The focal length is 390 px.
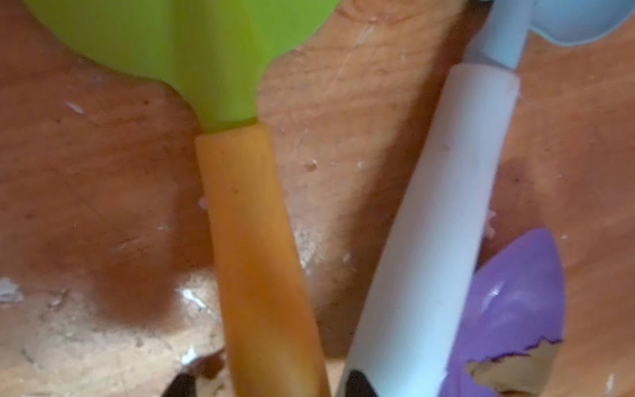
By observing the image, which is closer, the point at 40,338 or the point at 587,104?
the point at 40,338

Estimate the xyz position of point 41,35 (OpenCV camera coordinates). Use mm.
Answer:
(-55, -30, 68)

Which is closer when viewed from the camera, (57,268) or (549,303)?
(57,268)

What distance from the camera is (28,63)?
6.9cm

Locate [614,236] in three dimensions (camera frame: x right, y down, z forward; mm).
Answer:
(115, 13, 172)

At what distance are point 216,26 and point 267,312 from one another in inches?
2.27

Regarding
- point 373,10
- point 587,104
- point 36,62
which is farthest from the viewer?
point 587,104

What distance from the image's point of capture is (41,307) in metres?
0.086

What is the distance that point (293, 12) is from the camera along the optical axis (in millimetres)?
84

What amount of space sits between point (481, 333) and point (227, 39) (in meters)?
0.121

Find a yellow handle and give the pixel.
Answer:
(256, 271)

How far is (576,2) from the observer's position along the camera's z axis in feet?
0.372

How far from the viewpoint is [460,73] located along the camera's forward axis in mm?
105

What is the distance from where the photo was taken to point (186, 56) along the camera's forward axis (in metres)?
0.078

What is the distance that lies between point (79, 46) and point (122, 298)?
5.8cm

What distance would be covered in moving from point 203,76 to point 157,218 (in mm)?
35

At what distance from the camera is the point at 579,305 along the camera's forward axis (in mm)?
180

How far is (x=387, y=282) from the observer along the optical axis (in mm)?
109
